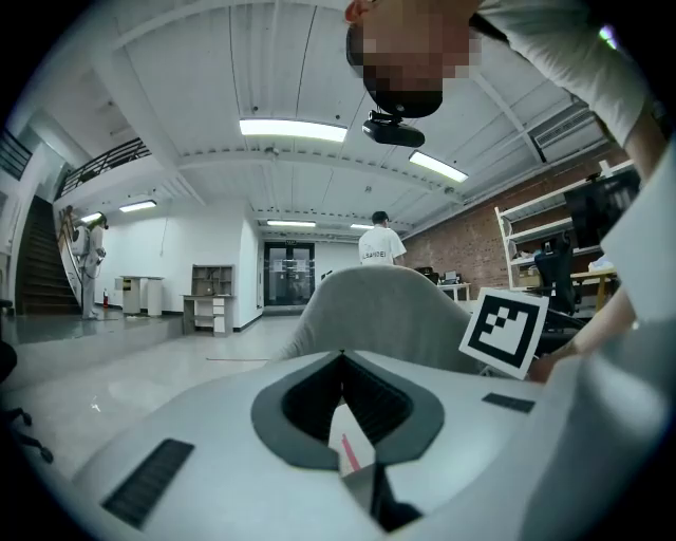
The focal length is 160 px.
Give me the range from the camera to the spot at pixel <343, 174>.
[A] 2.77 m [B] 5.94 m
A

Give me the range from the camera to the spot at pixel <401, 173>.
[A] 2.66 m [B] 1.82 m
A

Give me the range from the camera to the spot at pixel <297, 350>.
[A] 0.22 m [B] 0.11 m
A

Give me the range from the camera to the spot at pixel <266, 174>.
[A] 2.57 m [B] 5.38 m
A

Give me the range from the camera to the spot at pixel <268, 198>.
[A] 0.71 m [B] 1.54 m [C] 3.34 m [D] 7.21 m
C

